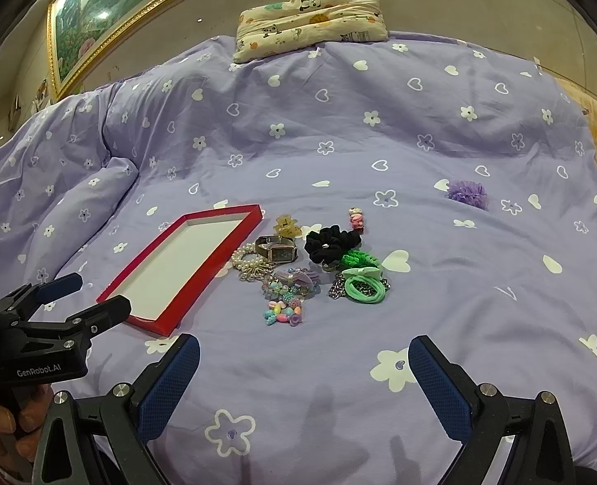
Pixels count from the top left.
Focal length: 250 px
pixel (155, 419) observed depth (millimetres):
59
larger camera distance pixel (238, 310) or pixel (265, 472):
pixel (238, 310)
pixel (199, 132) range from camera (millimetres):
651
pixel (275, 405) distance to camera (millimetres):
163
